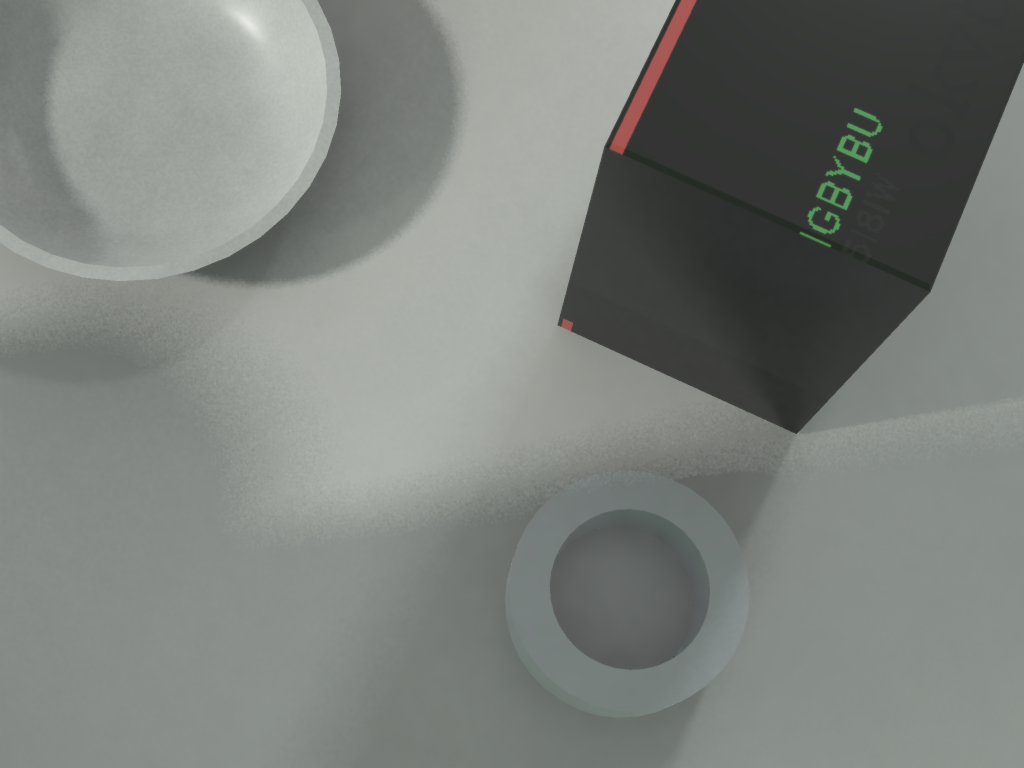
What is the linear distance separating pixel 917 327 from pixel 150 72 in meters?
0.18

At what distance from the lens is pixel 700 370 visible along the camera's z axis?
0.33m

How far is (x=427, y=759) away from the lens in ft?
1.04

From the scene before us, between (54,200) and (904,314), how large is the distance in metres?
0.19

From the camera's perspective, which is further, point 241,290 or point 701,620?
point 241,290

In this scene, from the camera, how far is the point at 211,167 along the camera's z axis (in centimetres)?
34.6

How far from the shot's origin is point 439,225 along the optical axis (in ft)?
1.15

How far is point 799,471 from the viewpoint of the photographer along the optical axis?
0.34 metres

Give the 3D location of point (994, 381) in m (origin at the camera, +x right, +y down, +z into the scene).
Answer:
(0.107, -0.001, 0.347)

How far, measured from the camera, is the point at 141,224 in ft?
1.12

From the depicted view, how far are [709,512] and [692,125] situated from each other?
0.09 metres

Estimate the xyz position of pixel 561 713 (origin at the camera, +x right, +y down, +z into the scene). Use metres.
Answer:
(0.010, 0.068, 0.322)

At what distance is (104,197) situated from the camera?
343 millimetres

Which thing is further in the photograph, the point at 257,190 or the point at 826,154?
the point at 257,190

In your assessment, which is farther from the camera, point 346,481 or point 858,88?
point 346,481

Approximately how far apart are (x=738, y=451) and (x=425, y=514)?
69mm

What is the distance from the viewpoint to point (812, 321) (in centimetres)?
28.1
